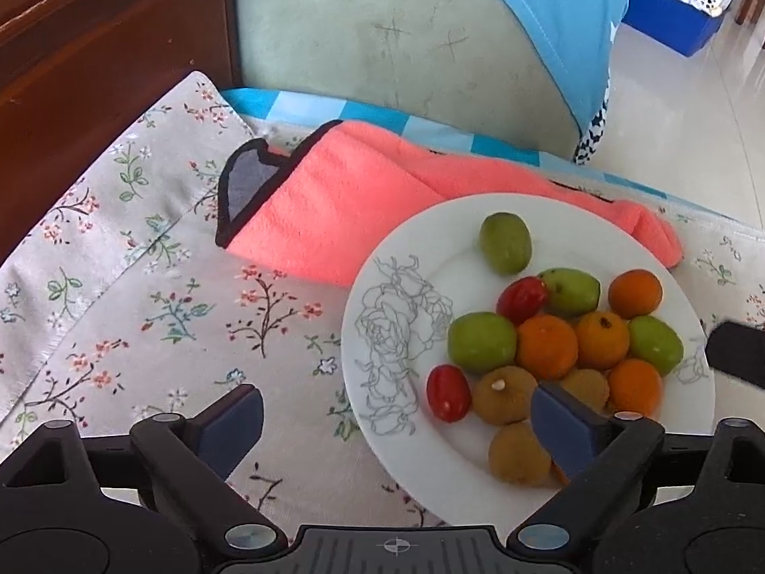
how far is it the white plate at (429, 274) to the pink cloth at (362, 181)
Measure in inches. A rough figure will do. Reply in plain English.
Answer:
Straight-line distance, the white plate at (429, 274) to the pink cloth at (362, 181): 3 inches.
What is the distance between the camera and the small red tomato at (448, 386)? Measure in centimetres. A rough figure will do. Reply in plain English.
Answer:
From the lens, the small red tomato at (448, 386) is about 22 centimetres away.
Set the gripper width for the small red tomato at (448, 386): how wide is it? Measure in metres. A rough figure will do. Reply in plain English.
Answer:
In reality, the small red tomato at (448, 386) is 0.02 metres wide.
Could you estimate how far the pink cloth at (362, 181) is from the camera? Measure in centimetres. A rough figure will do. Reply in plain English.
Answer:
Along the camera's viewing axis, the pink cloth at (362, 181) is 29 centimetres out.
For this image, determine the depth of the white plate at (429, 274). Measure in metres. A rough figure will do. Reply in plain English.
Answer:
The camera is separated from the white plate at (429, 274) by 0.27 metres.
